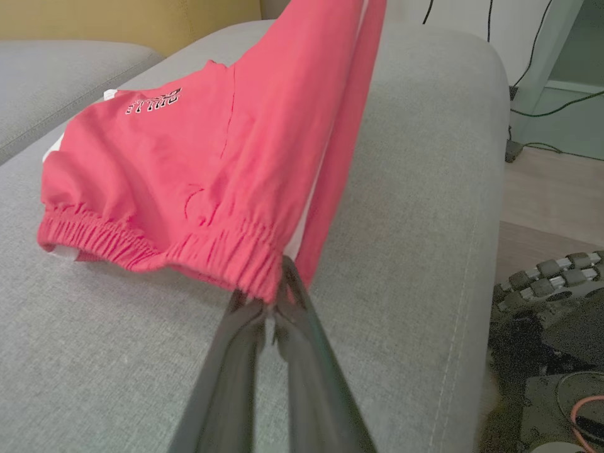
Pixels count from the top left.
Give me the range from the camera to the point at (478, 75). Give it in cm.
38.6cm.
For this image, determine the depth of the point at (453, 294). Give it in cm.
19.9cm.
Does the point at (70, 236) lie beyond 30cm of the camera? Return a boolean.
False
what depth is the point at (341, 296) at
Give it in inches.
7.3in.
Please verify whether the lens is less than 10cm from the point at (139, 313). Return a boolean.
False
